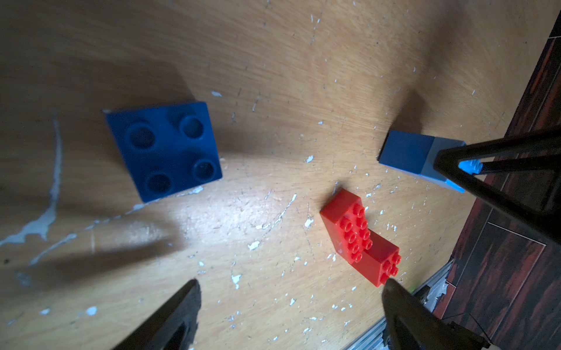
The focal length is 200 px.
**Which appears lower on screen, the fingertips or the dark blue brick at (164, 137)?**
The fingertips are lower in the picture.

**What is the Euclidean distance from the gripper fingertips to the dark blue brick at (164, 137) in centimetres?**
The fingertips are 8.2 cm from the dark blue brick at (164, 137).

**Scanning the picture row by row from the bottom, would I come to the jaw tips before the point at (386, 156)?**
Yes.

